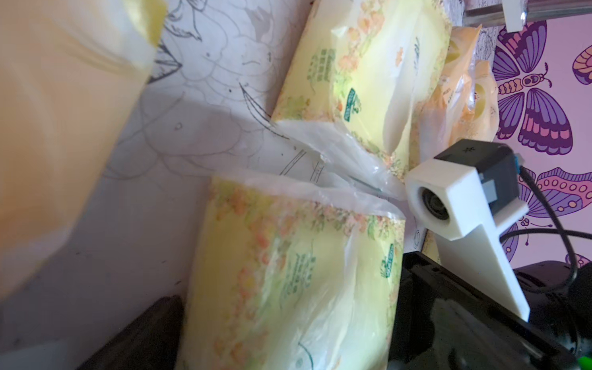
I'm trying to tell which is farther from the camera, pixel (x=144, y=171) or pixel (x=583, y=1).
A: pixel (x=583, y=1)
B: pixel (x=144, y=171)

A

I'm trying to tell which is farther from the camera, pixel (x=183, y=166) or pixel (x=289, y=145).
A: pixel (x=183, y=166)
B: pixel (x=289, y=145)

B

I'm trying to tell which is farther from the camera, pixel (x=509, y=189) or pixel (x=136, y=238).
A: pixel (x=509, y=189)
B: pixel (x=136, y=238)

A

From the camera, how far is pixel (x=564, y=199)?
A: 52.5 cm
B: 92.6 cm
C: 163.2 cm
D: 287.8 cm

A

If you measured straight from pixel (x=509, y=189) to pixel (x=183, y=166) with a ruler, what would you get?
A: 15.0 cm
B: 9.9 cm

A

how far is pixel (x=289, y=145) from pixel (x=136, y=238) in real life
A: 15.2 cm
B: 7.3 cm

B

